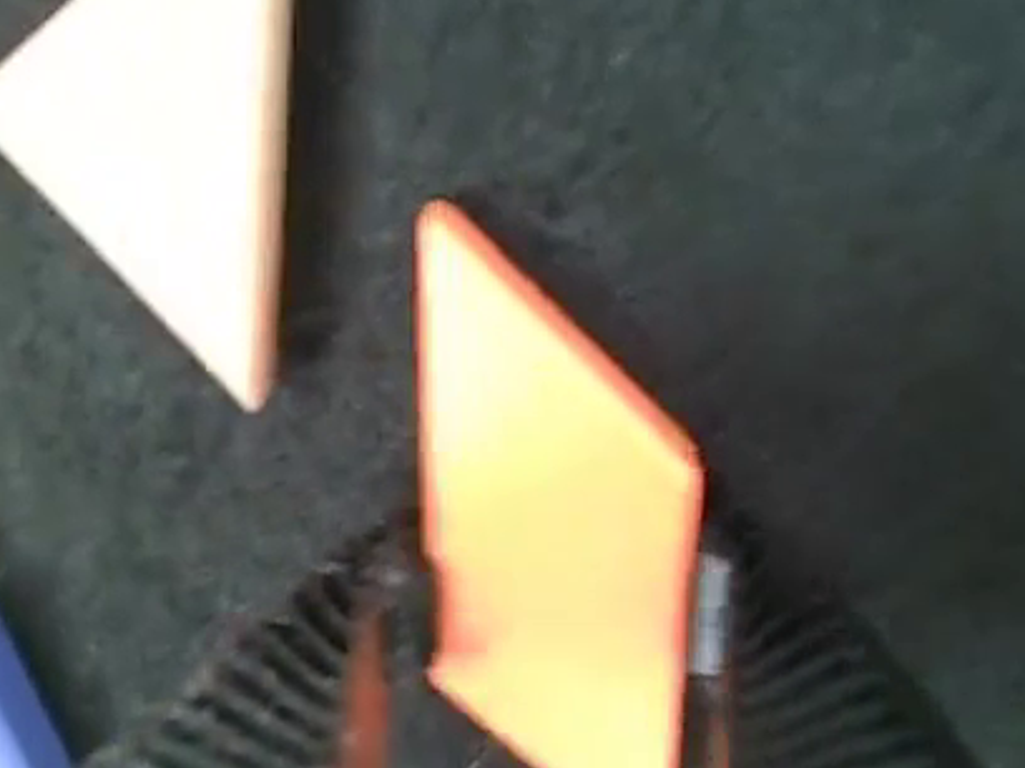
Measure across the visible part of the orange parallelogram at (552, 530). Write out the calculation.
True span ≈ 2.8 cm
Edges: (421, 533), (702, 527)
Apparent span = √((702 - 421)² + (533 - 527)²) = 281 px
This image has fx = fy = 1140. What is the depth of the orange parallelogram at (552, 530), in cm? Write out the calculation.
Distance from the camera = focal length · true span / apparent span = 1140 · 2.8 / 281 = 11.4 cm
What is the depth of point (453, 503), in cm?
11.1
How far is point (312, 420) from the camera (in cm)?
11.4
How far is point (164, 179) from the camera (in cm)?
9.8
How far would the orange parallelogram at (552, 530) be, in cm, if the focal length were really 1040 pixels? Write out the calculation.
Distance from the camera = focal length · true span / apparent span = 1040 · 2.8 / 281 = 10.4 cm
